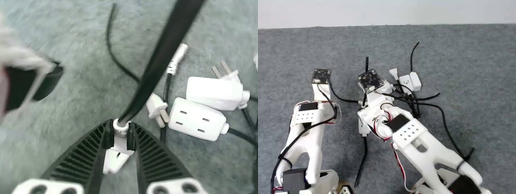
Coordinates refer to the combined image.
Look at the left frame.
[request] How wide is the white pronged block at (216, 93), so I know how far to open the claw?
[reply] About 32 mm.
[request] What does the white outlet at (197, 118) measure across?
[reply] About 33 mm.
[request] The white outlet at (197, 118): how long?
[reply] About 57 mm.
[request] How far is the white outlet at (197, 118) from the white pronged block at (216, 93)?
[reply] About 31 mm.
[request] how far is the white held plug at (116, 155) from the loose plug at (155, 106) in real life
[reply] About 65 mm.
